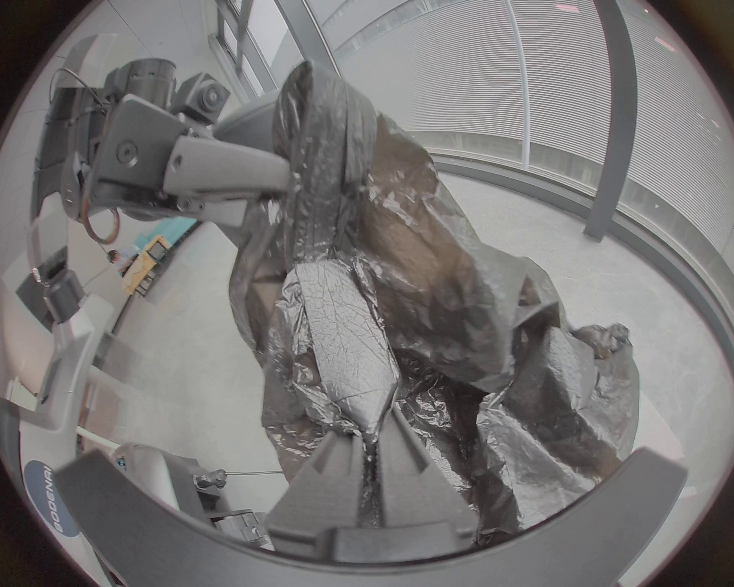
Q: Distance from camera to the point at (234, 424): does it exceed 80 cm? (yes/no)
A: no
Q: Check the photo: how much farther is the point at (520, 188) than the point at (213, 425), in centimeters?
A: ~12.2 cm
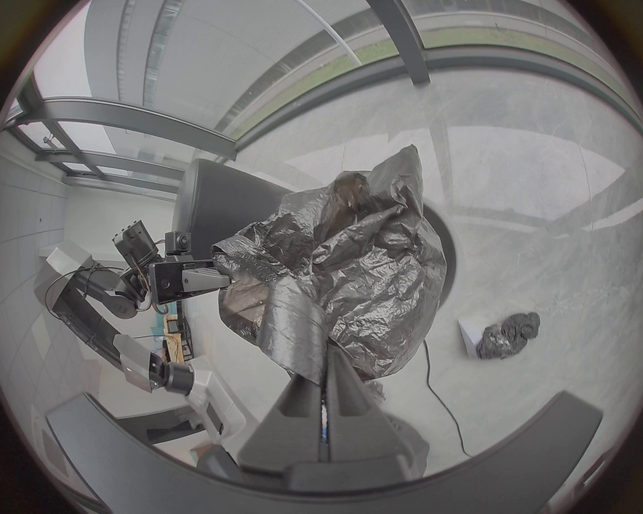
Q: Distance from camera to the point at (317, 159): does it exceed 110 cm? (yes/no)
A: no
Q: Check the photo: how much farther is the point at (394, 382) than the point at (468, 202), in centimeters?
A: ~9.2 cm
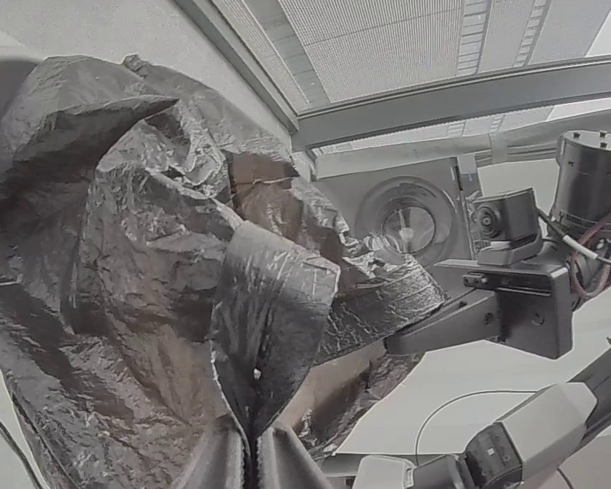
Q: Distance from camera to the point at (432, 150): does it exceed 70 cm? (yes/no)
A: yes
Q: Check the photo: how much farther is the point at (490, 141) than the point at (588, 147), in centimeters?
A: ~151.4 cm
